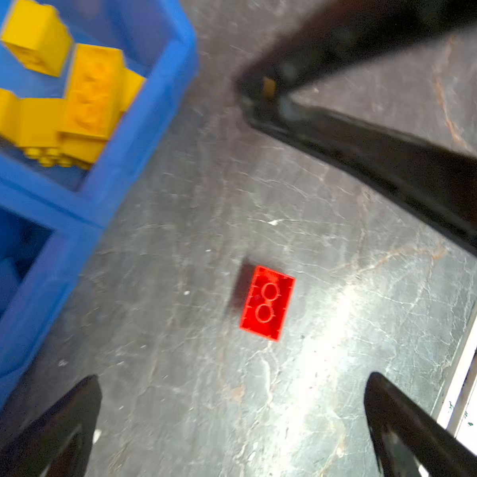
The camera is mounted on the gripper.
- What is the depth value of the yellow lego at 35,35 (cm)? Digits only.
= 22
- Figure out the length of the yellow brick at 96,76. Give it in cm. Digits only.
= 7
